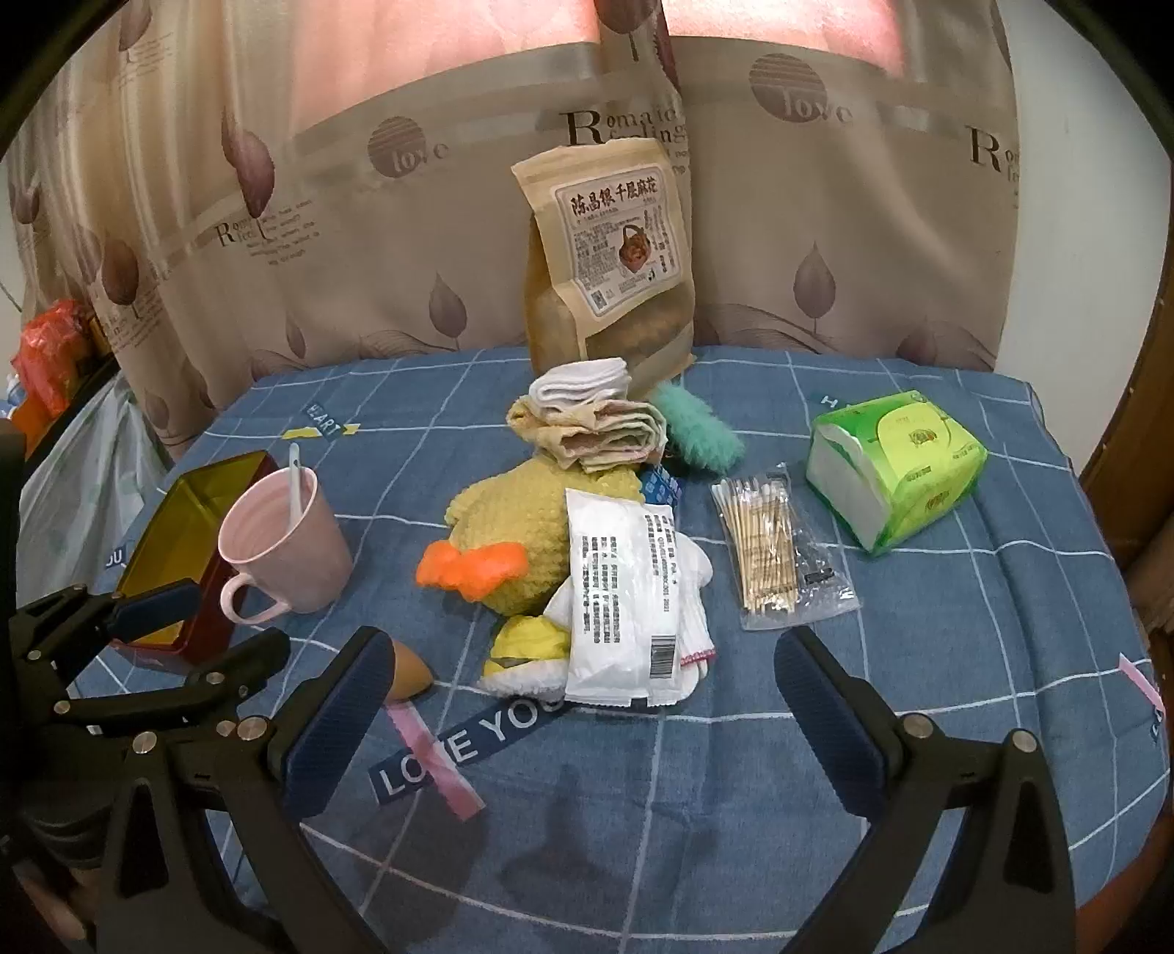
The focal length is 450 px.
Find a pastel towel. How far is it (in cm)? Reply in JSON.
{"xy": [601, 435], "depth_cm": 26.1}
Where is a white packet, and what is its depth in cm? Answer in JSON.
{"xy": [625, 574], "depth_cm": 21.6}
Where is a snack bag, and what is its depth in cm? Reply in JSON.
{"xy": [609, 269], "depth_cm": 34.1}
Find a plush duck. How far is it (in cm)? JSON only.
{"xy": [503, 555], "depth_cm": 22.1}
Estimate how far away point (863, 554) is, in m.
0.28
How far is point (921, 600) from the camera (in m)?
0.24
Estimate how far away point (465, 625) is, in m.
0.28
